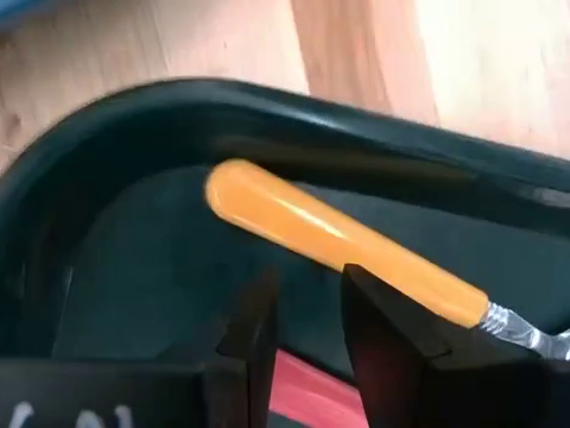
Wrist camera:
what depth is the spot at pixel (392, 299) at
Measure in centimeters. 8.2 cm
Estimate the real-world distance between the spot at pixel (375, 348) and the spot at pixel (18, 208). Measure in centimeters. 9.7 cm
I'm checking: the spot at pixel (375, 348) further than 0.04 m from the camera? yes
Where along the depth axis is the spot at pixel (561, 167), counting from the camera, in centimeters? 12.6 cm
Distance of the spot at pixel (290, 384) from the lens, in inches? 5.0 in
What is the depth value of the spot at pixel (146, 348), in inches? 4.8 in
